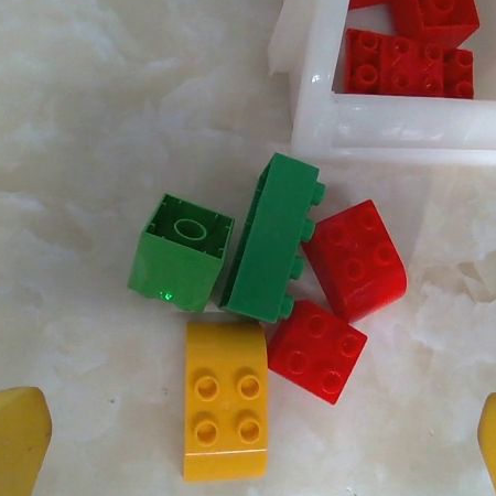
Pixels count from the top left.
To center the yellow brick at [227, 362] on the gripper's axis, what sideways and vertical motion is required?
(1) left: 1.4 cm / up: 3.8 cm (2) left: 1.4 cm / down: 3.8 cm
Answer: 2
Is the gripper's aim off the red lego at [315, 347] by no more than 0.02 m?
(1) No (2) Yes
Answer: 1
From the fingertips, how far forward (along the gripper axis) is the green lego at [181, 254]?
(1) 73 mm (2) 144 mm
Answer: 1
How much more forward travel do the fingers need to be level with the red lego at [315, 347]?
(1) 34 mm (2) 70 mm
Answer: 2
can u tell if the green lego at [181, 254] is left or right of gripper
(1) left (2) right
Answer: 1
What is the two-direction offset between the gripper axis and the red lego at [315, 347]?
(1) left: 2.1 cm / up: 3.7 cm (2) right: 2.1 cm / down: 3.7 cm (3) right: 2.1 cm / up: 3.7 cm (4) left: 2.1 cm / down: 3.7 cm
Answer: 2
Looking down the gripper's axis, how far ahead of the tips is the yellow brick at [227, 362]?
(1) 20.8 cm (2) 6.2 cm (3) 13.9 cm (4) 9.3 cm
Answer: 2
